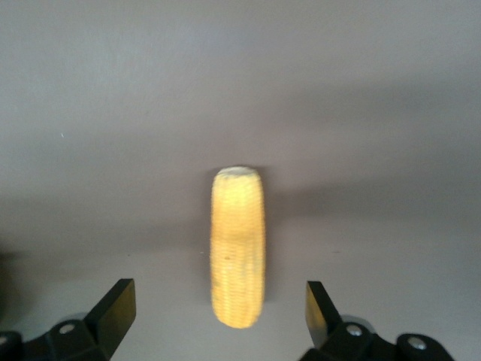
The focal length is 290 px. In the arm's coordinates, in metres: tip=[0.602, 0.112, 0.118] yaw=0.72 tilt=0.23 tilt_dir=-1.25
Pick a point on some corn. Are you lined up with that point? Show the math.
Corn: at (238, 248)
Spot straight below the gripper: (236, 223)
Offset right in the picture: about 0.001 m
Offset up in the picture: about -0.022 m
Picture right, in the arm's axes = (cos(yaw), sin(yaw)) = (cos(0.72), sin(0.72)) = (0.752, 0.659)
Picture up, in the arm's axes = (-sin(yaw), cos(yaw)) = (-0.659, 0.752)
Move = offset right * picture right + offset up * picture up = 0.001 * (0.752, 0.659) + (-0.022) * (-0.659, 0.752) = (0.015, -0.016) m
Goal = tip + move = (0.602, 0.112) + (0.015, -0.016) = (0.617, 0.096) m
Distance to move = sqrt(0.015^2 + (-0.016)^2) = 0.022 m
Lined up (within 0.02 m)? 0.022 >= 0.02, so no
